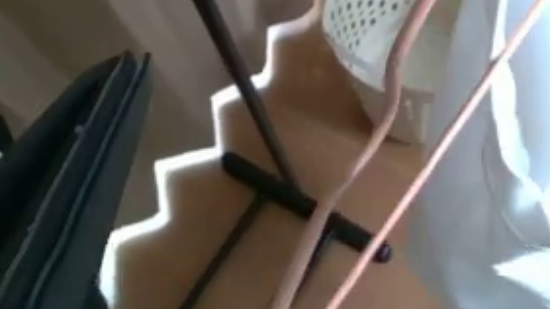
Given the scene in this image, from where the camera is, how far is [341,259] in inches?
50.25

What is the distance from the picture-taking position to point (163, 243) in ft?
4.540

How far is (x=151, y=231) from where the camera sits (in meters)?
1.401

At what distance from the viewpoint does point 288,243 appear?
1314 mm

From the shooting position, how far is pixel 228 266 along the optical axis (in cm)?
132.8

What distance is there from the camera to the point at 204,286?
1.319 m

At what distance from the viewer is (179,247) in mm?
1373

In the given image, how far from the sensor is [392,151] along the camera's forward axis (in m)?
1.347

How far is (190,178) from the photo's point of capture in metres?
1.427

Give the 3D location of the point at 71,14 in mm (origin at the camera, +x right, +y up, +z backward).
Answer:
(-282, 198, -909)
